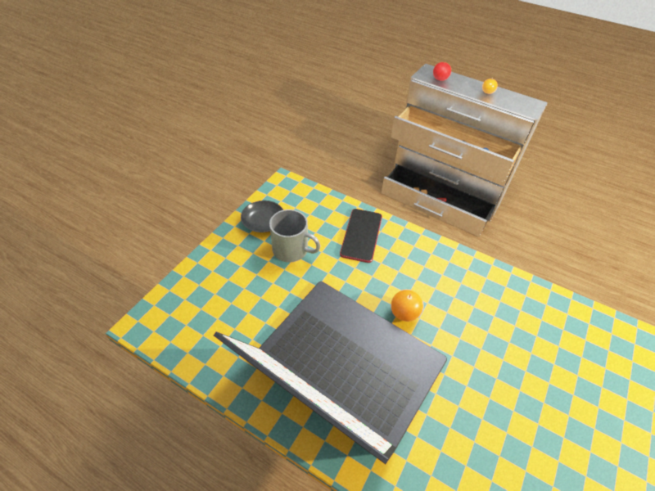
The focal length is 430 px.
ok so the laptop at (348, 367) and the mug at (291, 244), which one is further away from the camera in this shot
mug
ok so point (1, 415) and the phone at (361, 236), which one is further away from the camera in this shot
point (1, 415)
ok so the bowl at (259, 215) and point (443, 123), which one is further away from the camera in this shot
point (443, 123)
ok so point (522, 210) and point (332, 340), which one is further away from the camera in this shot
point (522, 210)
